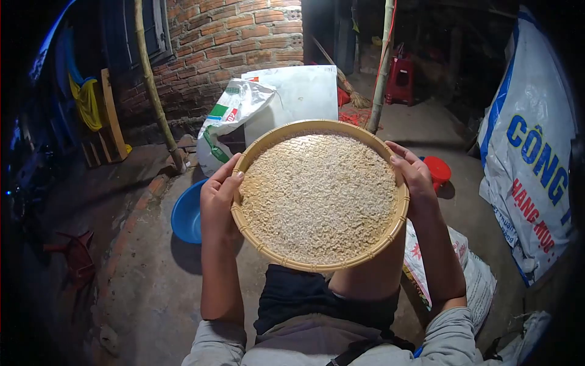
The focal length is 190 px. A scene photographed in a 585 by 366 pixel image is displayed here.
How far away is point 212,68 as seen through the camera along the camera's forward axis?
1.07 m

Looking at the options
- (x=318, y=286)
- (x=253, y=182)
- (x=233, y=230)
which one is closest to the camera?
(x=233, y=230)

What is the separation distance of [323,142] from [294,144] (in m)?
0.05

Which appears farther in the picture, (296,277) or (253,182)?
(296,277)

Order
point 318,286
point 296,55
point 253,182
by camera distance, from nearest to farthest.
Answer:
point 253,182, point 318,286, point 296,55

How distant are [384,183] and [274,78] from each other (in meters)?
1.06

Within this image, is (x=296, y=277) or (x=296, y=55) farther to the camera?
(x=296, y=55)

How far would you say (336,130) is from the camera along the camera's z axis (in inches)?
13.74

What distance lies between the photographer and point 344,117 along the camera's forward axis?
1.49m

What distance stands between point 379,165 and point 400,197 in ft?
0.23

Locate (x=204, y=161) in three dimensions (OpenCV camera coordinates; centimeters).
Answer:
(-55.7, -12.6, 103.2)

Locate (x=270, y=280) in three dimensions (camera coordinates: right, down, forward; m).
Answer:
(-0.072, 0.273, 0.465)

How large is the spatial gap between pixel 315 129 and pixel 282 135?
0.210 ft

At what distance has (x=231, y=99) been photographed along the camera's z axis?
3.394 ft

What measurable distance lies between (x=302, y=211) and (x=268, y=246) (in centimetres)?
6.6

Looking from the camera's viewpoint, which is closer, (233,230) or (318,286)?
(233,230)

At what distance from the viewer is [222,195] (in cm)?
24.1

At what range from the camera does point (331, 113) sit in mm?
1083

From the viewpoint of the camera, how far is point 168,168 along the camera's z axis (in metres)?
1.14

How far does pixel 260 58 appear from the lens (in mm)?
1028

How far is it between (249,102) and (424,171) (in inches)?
36.63

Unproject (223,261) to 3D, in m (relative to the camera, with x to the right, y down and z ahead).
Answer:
(-0.108, 0.116, 0.244)

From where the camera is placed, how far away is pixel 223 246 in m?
0.24
